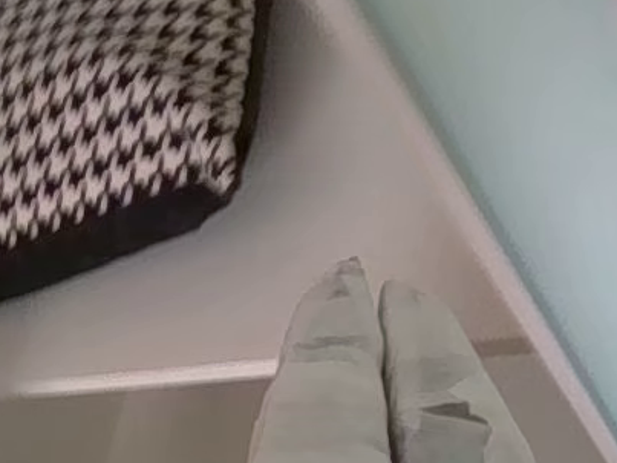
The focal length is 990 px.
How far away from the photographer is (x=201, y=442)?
3.674 feet

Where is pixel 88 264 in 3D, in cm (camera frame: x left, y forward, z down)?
(14.4, 64.8, 2.3)

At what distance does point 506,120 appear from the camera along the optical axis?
281mm

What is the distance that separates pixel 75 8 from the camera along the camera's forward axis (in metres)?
0.649

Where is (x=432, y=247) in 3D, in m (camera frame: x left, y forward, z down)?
(-0.068, 0.550, 0.010)

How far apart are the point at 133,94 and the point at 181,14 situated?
0.225 ft

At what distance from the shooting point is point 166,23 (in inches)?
24.12

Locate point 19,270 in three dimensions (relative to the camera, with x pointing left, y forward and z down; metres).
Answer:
(0.192, 0.654, 0.027)

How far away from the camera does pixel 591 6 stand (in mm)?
237

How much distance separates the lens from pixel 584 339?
37.8 cm

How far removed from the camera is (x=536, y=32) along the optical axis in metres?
0.249

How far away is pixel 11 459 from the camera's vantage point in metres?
1.052

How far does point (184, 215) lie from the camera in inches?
23.42
